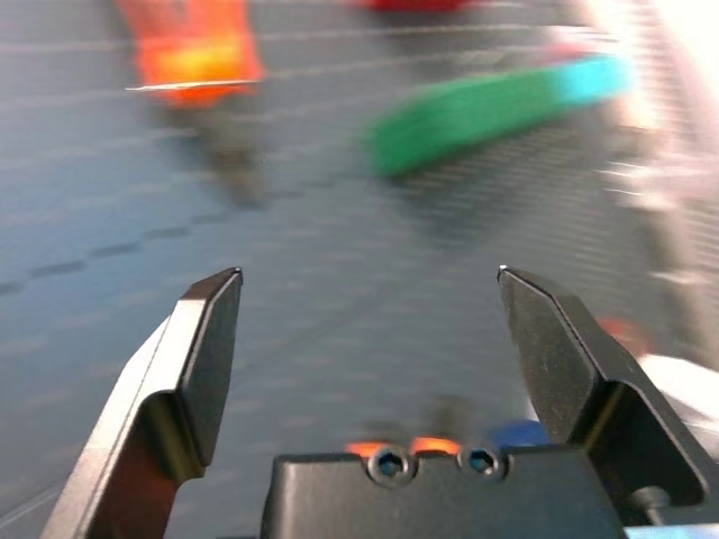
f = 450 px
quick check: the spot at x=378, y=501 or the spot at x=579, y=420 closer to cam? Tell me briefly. The spot at x=378, y=501 is closest.
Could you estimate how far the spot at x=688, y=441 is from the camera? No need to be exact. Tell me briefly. 3 inches or so.
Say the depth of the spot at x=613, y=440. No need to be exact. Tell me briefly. Looks like 3 inches.
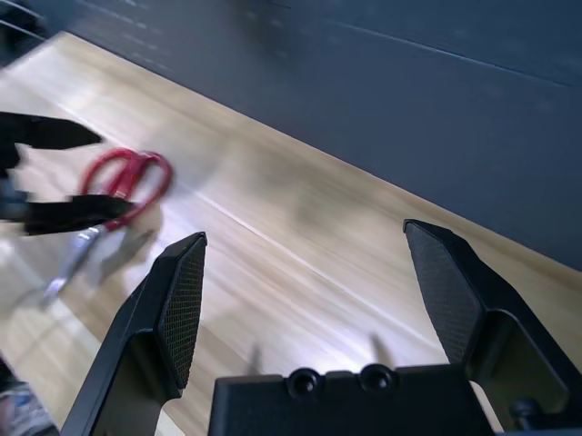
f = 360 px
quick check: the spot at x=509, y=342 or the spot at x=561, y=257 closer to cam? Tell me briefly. The spot at x=509, y=342 is closest.
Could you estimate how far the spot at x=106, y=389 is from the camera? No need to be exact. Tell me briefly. 3 inches or so.
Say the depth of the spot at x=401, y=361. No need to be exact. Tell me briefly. Looks like 9 inches.
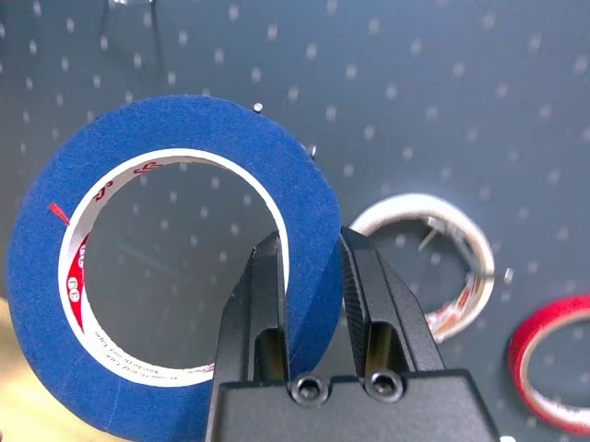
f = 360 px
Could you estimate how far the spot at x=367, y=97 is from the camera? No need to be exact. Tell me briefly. 9 inches or so.
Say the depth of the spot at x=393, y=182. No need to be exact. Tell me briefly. Looks like 10 inches.
